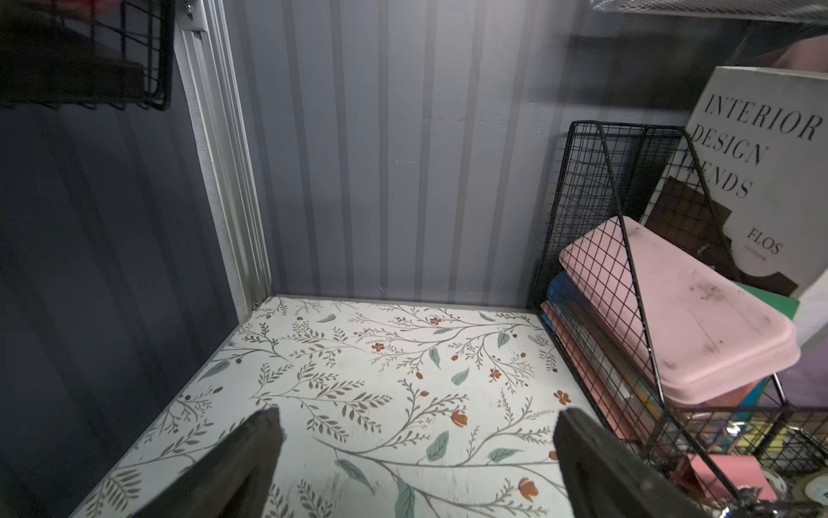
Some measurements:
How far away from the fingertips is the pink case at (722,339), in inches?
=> 9.9 in
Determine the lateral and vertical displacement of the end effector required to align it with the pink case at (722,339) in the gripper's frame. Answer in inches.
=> 8.8 in right; 2.2 in down
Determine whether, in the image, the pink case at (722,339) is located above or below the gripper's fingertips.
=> above
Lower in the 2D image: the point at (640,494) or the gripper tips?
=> the point at (640,494)
